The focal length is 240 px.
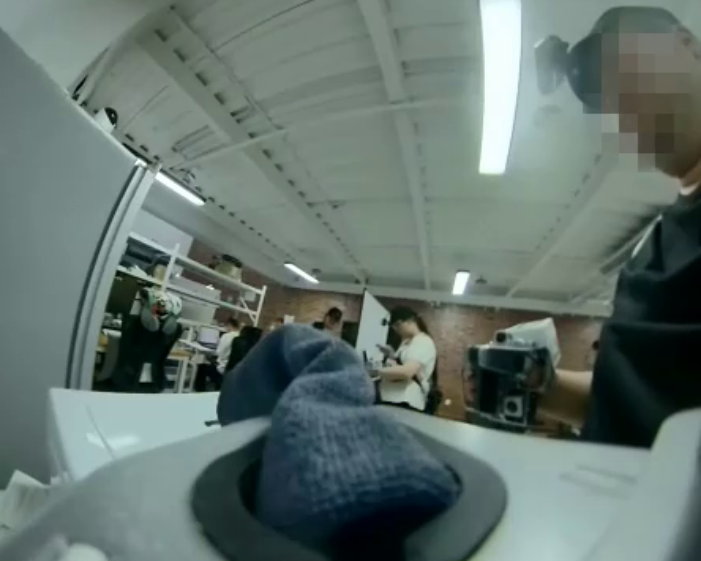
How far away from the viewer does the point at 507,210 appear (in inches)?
93.18

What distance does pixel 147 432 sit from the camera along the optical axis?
0.20 m

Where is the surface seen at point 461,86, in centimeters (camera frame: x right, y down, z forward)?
(76.2, -130.4, 128.6)

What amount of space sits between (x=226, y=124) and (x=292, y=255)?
3331mm

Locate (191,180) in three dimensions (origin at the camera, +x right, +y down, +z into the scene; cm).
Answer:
(-216.3, -141.0, 275.9)

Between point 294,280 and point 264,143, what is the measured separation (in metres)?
3.77

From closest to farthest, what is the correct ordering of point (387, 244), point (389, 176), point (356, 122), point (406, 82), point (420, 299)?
point (406, 82)
point (356, 122)
point (389, 176)
point (387, 244)
point (420, 299)

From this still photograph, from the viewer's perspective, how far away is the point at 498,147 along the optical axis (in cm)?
124.2

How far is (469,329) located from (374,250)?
8.062 ft

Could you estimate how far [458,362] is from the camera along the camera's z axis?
4.23 meters

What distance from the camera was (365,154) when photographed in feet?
6.88

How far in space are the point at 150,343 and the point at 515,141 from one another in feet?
10.58

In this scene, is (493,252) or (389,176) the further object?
(493,252)

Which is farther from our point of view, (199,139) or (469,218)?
(469,218)

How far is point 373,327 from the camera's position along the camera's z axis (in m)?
2.34

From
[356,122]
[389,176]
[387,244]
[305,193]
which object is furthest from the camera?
[387,244]

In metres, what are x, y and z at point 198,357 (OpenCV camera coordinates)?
(-1.911, 0.970, 2.554)

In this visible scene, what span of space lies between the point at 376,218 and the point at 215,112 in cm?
220.2

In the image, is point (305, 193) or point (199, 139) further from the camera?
point (305, 193)

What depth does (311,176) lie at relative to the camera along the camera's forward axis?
250.8 cm

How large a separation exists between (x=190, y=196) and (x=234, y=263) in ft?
4.99

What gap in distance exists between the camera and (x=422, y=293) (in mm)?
5011

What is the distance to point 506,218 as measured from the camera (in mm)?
2510
